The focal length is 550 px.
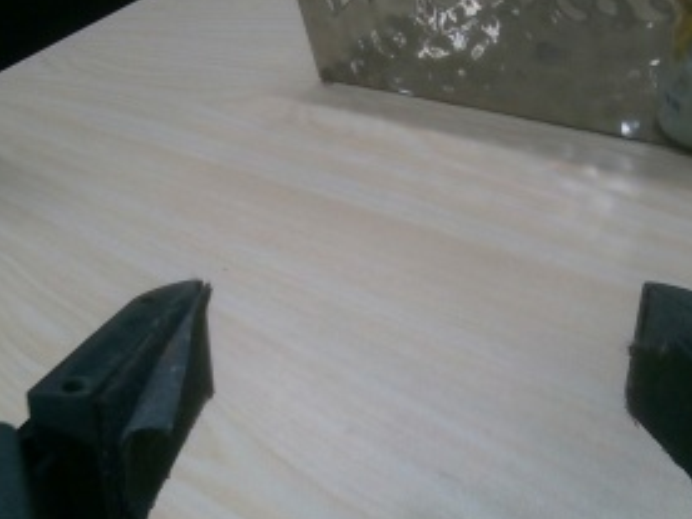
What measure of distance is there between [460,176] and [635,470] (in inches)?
6.11

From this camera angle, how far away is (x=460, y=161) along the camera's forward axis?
0.899 ft

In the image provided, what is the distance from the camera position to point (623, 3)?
214mm

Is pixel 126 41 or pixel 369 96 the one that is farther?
pixel 126 41

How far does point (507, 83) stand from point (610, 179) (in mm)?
73

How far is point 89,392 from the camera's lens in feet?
0.21

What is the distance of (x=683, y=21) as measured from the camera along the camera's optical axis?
0.20 meters

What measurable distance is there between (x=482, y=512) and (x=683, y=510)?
0.05 meters

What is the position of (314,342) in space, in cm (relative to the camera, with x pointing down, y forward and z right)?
(3.2, 21.3, -1.2)

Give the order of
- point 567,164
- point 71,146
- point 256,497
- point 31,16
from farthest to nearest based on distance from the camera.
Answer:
point 31,16
point 71,146
point 567,164
point 256,497

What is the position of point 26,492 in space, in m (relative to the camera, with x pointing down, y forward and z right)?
(0.023, 0.055, -0.032)

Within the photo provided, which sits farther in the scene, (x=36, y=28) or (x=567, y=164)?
(x=36, y=28)

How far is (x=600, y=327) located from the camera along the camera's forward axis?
0.620 feet

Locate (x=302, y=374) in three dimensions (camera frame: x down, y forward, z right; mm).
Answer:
(43, 203, -16)

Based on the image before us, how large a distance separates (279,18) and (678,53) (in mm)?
349

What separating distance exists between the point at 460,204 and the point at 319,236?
0.07m

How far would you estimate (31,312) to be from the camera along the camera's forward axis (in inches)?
10.40

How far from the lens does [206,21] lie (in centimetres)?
51.3

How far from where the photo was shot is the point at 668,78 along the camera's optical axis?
222 mm

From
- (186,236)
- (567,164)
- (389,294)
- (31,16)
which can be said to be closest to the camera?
(389,294)

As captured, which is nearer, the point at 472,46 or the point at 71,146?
the point at 472,46

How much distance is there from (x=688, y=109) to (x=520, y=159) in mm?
73

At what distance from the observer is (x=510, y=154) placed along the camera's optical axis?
27.0cm
